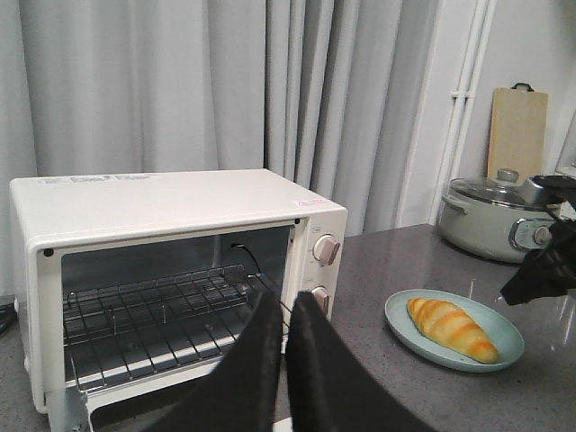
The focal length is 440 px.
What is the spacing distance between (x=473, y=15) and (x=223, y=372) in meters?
1.160

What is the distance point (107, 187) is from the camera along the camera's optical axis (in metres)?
0.537

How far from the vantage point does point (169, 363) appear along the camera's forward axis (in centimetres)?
49.2

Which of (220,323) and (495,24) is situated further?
(495,24)

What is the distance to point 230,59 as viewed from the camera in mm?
775

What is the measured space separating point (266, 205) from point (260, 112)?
337mm

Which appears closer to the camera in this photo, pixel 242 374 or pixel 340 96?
pixel 242 374

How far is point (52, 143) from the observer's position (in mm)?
657

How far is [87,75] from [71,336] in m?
0.361

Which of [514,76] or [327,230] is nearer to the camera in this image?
[327,230]

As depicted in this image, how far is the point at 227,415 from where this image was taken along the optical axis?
0.063 m

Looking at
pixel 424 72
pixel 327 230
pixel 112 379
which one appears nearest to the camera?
pixel 112 379

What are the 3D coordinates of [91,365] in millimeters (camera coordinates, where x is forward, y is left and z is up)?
(470, 207, -176)

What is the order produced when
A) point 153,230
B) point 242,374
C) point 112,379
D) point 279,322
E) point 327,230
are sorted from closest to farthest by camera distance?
point 242,374
point 279,322
point 153,230
point 112,379
point 327,230

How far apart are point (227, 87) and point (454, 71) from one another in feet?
1.946

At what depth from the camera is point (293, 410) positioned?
0.317ft

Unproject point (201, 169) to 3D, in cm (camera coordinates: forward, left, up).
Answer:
(77.0, 15.2, 4.9)

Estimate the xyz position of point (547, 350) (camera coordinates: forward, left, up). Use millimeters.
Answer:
(677, -392, -231)

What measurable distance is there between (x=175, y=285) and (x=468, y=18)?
2.908 feet

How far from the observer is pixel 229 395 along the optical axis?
6.8 cm

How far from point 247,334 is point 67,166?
0.673m

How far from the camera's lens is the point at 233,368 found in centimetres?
7.6

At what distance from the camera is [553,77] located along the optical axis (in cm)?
125.7
